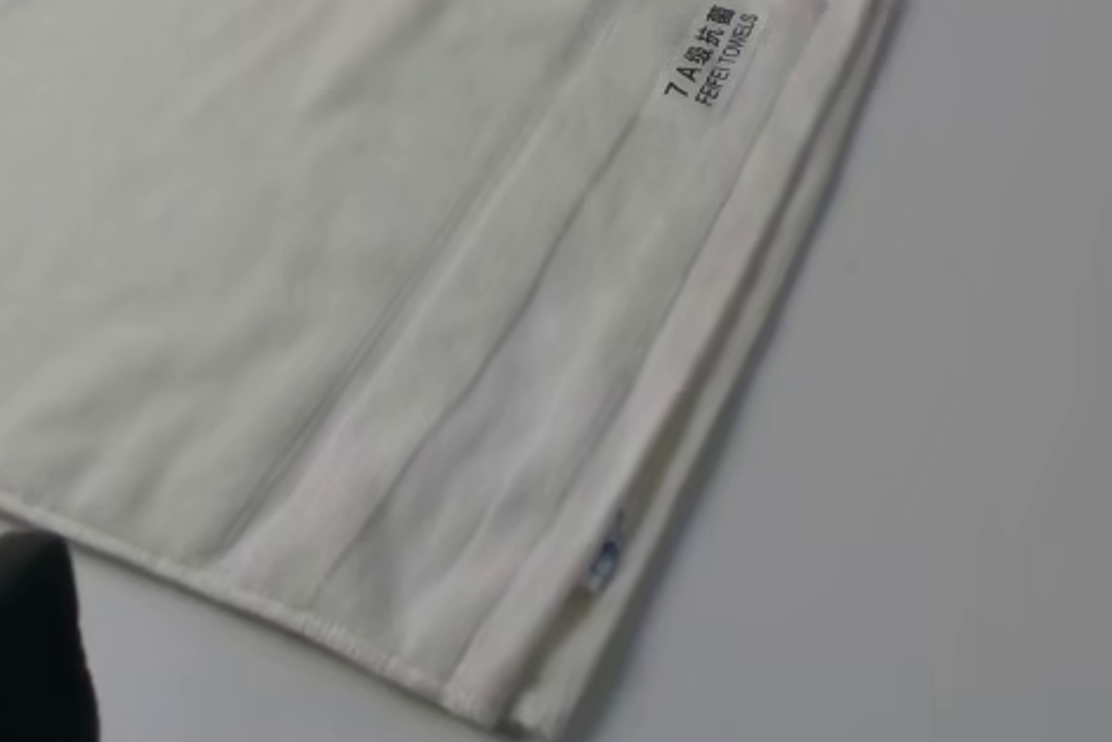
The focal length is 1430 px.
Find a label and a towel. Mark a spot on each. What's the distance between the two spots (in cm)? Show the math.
Label: pixel (696, 83), depth ≈ 51.7 cm
Towel: pixel (319, 250), depth ≈ 48.0 cm
Offset across the image ≈ 14.2 cm
Depth offset = 51.7 - 48.0 = 3.7 cm
Distance = √(offset across the image² + depth offset²) = √(14.2² + 3.7²) = 14.7 cm
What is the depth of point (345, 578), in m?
0.405
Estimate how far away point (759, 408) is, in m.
0.430
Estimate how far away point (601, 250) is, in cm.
47.2
